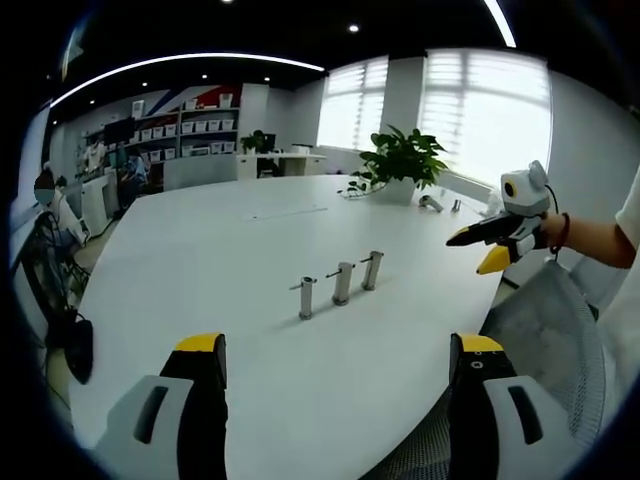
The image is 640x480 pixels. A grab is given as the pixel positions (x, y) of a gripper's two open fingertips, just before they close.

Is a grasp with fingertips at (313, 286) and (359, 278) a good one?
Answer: Yes

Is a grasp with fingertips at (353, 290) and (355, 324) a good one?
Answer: No

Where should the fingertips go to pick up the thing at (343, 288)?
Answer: [[309, 283], [366, 283]]

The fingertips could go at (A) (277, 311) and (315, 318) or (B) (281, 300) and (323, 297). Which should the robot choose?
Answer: B

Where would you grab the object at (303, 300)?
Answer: [[275, 298], [329, 297]]

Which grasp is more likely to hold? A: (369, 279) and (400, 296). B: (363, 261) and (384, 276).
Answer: B

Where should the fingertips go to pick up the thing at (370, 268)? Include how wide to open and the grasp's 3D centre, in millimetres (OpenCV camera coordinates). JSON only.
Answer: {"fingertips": [[361, 269], [383, 271]], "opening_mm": 37, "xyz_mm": [61, 42, 339]}

